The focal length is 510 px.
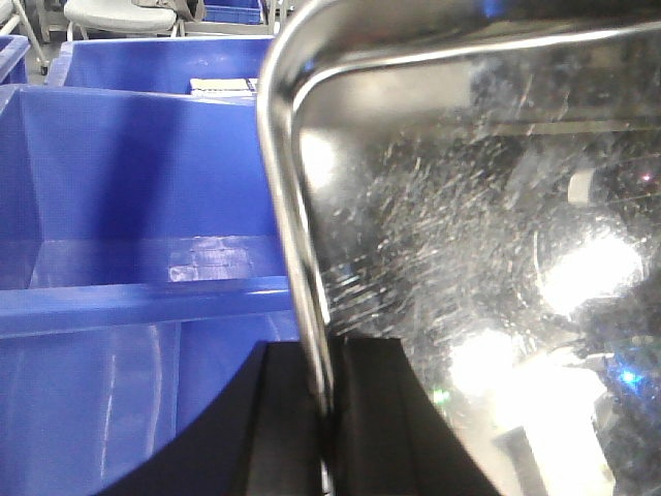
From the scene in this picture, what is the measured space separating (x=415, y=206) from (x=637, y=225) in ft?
0.235

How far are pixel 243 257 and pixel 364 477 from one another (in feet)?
1.754

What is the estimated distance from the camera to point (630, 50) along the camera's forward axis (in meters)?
0.147

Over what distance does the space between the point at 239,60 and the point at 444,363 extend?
78.5 centimetres

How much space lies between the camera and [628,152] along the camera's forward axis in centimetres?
14.3

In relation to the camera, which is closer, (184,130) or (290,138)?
(290,138)

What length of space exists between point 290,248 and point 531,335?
64 mm

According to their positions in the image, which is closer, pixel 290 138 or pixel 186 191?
pixel 290 138

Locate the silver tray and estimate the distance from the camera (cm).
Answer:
(465, 259), 12.2 cm

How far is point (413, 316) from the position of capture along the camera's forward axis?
4.77 inches

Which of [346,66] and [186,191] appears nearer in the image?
[346,66]

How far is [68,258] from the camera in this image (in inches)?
21.55

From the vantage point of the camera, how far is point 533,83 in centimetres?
13.2

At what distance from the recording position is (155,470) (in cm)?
6.8

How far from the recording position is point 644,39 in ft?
0.482

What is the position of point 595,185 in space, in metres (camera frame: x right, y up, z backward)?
(0.073, 0.011, -0.137)

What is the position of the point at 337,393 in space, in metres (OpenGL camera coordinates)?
(0.003, -0.032, -0.097)

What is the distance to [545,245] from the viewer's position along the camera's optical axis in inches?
5.00
